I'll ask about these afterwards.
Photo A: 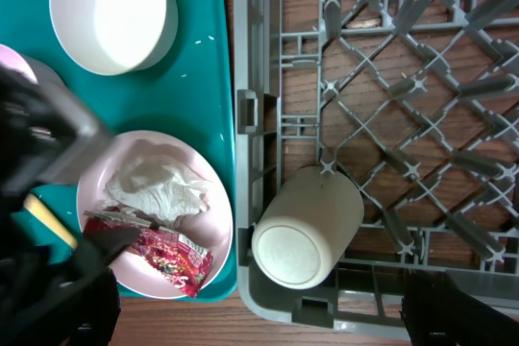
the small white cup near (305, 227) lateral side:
Right
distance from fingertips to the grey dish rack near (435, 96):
24.7 cm
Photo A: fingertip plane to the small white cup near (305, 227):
9.4 cm
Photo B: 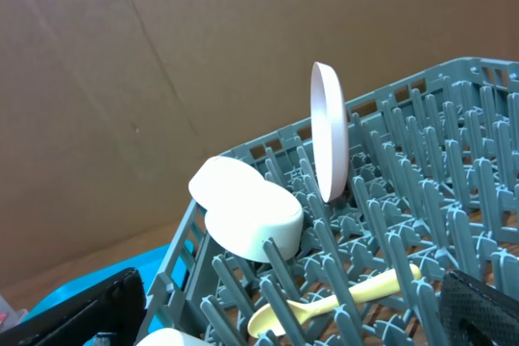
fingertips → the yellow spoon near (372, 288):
20.4 cm
